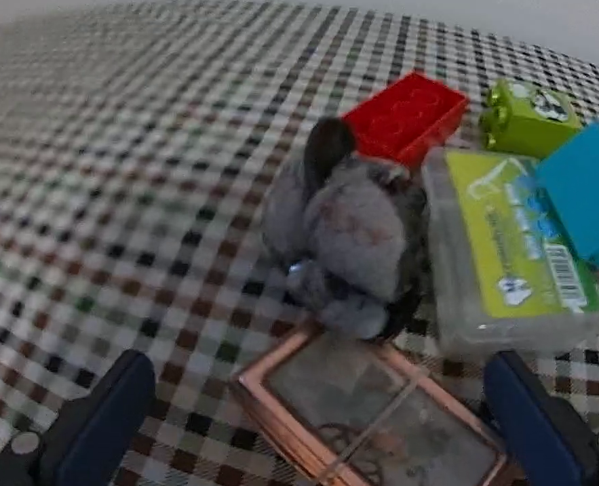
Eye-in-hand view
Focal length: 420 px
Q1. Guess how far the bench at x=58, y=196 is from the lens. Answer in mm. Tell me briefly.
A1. 172 millimetres or so.

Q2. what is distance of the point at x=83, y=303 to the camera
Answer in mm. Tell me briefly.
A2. It's roughly 139 millimetres from the lens.

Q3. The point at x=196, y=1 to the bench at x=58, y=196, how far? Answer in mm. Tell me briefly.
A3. 240 millimetres

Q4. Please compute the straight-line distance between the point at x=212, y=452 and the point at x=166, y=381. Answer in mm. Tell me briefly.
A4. Around 27 millimetres, point to point.

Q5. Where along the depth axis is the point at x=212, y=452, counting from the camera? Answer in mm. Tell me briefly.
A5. 110 millimetres, roughly.

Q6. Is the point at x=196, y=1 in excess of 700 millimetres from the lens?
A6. no

